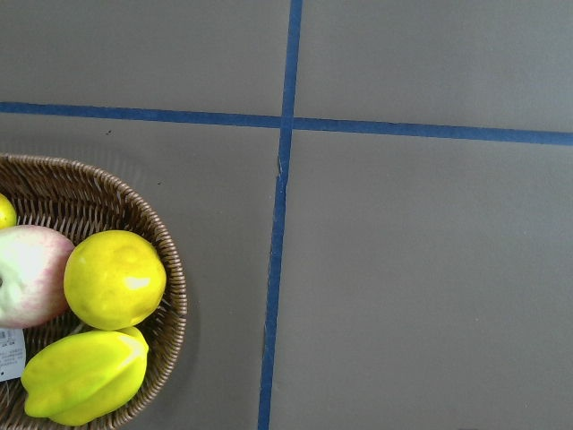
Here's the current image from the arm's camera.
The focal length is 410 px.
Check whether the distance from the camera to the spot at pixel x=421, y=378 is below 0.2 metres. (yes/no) No
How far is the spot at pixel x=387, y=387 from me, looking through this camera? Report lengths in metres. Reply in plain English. The camera is separated from the spot at pixel x=387, y=387 by 0.351 metres.
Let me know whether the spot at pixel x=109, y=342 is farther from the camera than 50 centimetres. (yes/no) No
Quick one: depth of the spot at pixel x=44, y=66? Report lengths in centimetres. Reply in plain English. The estimated depth of the spot at pixel x=44, y=66 from the camera is 37.1 centimetres.
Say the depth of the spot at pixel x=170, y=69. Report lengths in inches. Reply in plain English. The spot at pixel x=170, y=69 is at a depth of 14.2 inches.
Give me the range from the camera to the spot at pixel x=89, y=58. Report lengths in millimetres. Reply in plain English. The distance from the camera to the spot at pixel x=89, y=58 is 367 millimetres.
